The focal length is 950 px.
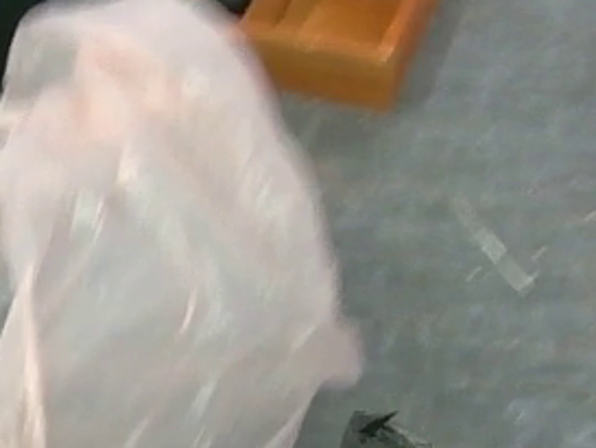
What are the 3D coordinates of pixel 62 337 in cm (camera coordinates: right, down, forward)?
(-4.4, 2.1, 17.1)

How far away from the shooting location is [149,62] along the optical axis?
0.213 metres

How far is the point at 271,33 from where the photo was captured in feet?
1.859

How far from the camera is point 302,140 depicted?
582 mm

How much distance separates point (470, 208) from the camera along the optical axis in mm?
549

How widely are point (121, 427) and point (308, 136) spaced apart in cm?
41.9

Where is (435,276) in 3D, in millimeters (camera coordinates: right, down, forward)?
(69, 29, 525)

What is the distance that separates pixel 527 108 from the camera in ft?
1.921

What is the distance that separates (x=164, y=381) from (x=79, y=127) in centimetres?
6.0

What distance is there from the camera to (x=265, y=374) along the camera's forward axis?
190mm

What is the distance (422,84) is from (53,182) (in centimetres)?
43.6

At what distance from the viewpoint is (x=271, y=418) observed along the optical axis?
0.194 metres

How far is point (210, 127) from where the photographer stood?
20.5 centimetres

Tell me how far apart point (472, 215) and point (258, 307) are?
0.372 meters

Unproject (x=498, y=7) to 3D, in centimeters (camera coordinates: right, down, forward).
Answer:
(11.6, -12.9, 63.1)

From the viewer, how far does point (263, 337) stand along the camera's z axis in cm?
18.9

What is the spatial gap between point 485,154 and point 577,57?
8.6 cm
